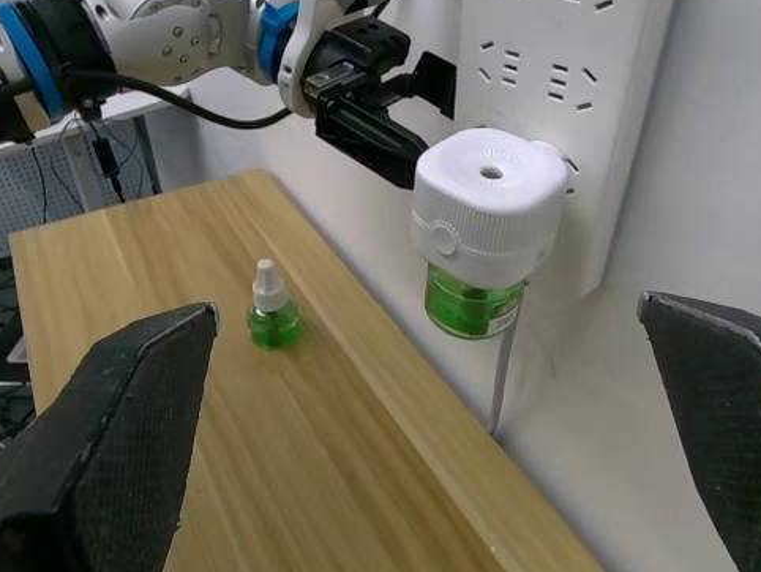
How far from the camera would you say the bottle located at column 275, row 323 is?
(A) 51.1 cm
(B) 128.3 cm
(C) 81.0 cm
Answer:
(A)
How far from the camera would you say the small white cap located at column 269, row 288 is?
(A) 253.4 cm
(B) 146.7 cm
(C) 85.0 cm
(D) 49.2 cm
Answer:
(D)
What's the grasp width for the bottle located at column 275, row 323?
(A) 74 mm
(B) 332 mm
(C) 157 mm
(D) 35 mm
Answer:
(D)
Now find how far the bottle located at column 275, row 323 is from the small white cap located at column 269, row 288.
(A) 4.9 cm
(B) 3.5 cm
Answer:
(B)
